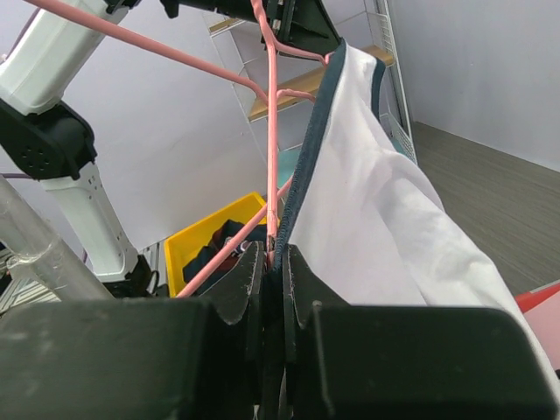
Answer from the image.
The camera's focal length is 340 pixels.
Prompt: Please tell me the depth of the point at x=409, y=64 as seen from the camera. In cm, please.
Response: 86 centimeters, roughly.

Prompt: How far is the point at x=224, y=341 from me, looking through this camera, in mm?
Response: Close to 46 millimeters.

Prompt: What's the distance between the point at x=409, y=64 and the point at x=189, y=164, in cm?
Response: Roughly 61 centimeters.

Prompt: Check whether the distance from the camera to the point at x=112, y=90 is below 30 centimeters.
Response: nope

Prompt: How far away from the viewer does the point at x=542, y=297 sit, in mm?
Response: The point at x=542, y=297 sits about 407 millimeters away.

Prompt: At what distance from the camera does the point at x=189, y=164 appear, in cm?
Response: It's about 87 centimeters away.

